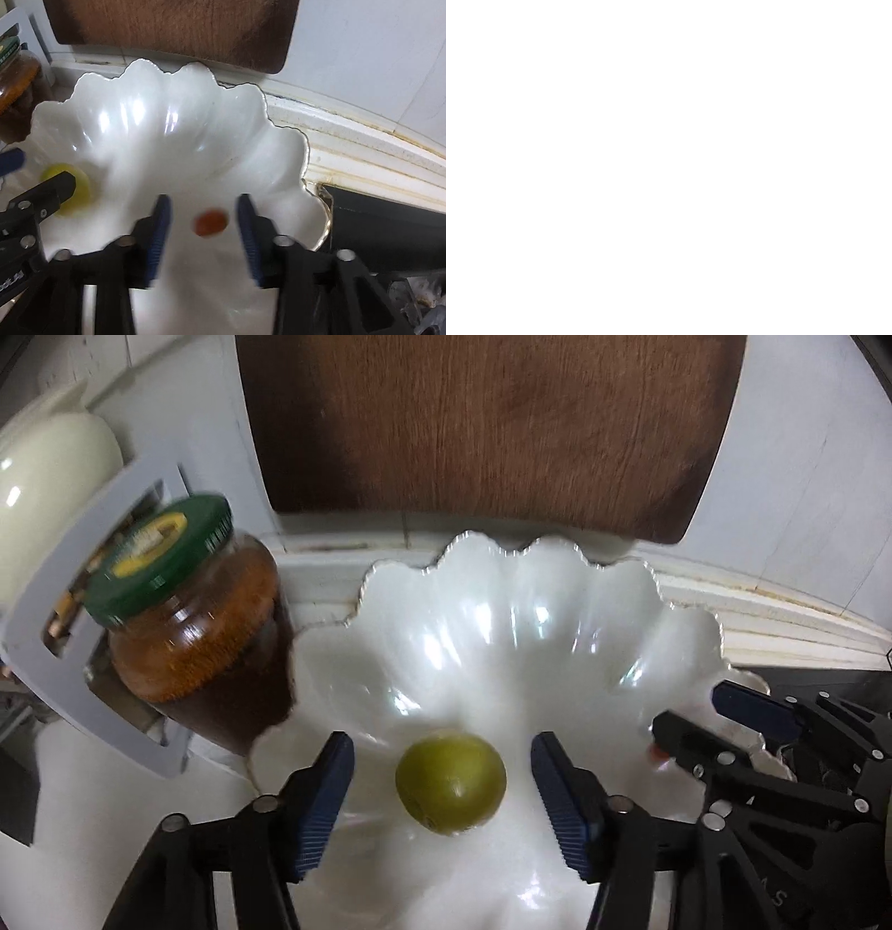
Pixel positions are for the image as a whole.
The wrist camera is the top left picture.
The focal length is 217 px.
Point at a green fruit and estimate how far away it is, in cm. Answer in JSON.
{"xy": [80, 195], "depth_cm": 15.9}
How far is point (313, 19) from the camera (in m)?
0.139
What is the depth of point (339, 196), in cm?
18.7
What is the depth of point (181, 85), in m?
0.215
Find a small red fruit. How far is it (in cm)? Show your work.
Location: (211, 222)
Opposite edges: (193, 229), (228, 215)
Size in the image = √((228 − 193)² + (229 − 215)²) = 38 px
True size ≈ 3.2 cm
Distance = focal length × true size / size in the image = 217 × 3.2 / 38 = 18.3 cm
